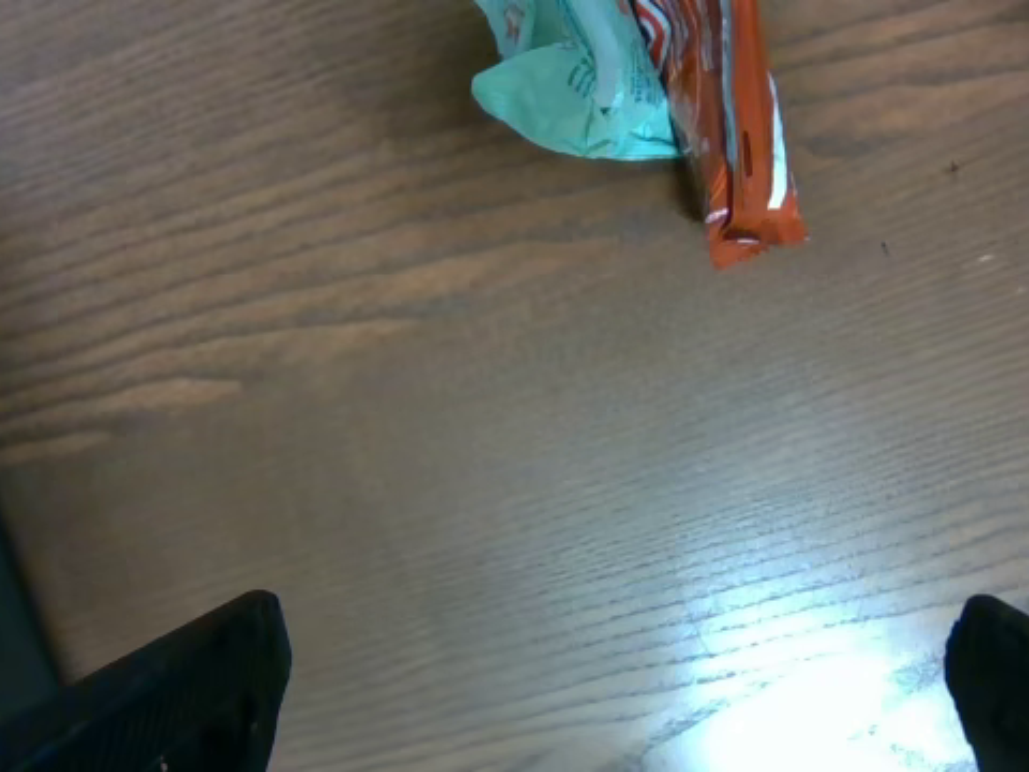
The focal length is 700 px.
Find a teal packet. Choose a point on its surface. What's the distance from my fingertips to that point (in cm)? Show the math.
Where the fingertips would meet: at (603, 633), depth ≈ 9.5 cm
Teal packet: at (571, 88), depth ≈ 22.4 cm
Forward = object depth − fingertip depth = 22.4 − 9.5 = 12.9 cm
Right of the fingertips ≈ -1.2 cm
Down from the fingertips ≈ -13.0 cm
Straight-line distance = √(forward² + right² + down²) = √(12.9² + (-1.2)² + (-13.0)²) = 18.4 cm
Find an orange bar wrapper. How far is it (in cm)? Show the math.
Location: (704, 35)
Edge pixels: (675, 135), (778, 103)
Size in pixels = √((778 − 675)² + (135 − 103)²) = 108 px
Real size ≈ 3.6 cm
Depth = focal length × real size ÷ size in pixels = 700 × 3.6 ÷ 108 = 23.3 cm
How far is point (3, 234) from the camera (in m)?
0.279
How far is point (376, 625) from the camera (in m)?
0.281
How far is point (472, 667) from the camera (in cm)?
28.0
